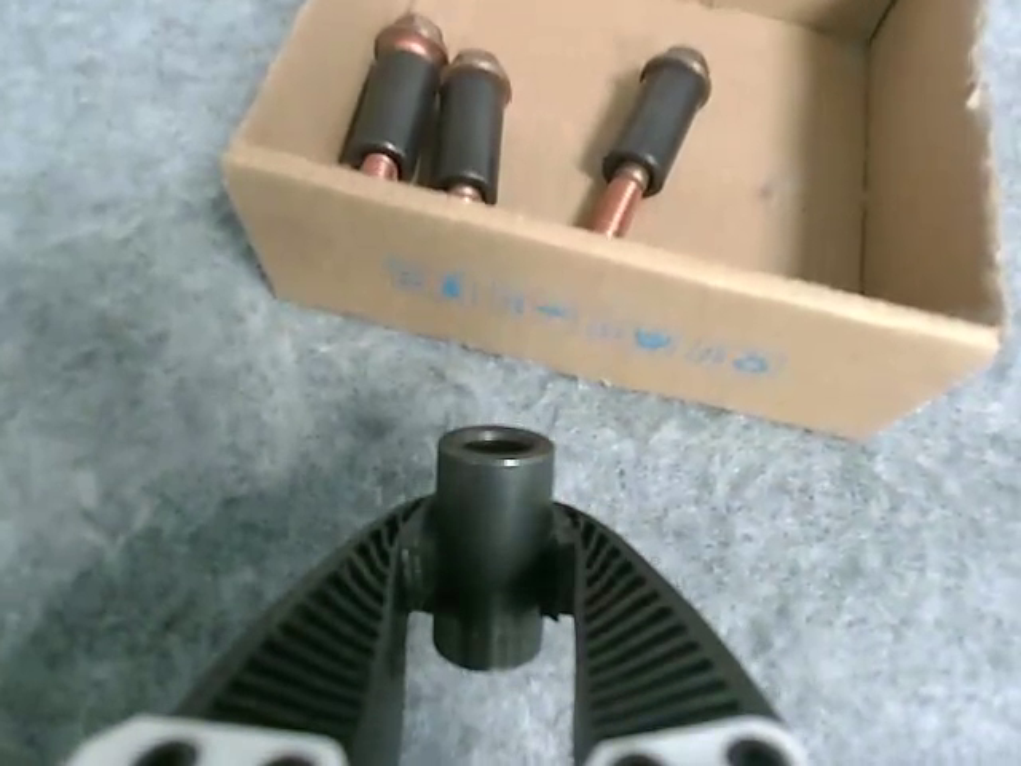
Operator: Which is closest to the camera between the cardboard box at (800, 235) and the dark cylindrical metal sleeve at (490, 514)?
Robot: the dark cylindrical metal sleeve
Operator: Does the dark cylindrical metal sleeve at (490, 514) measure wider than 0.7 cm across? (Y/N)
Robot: Y
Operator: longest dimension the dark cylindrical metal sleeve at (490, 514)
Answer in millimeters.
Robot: about 40 mm
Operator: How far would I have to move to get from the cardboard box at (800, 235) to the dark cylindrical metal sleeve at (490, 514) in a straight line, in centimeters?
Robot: about 13.7 cm
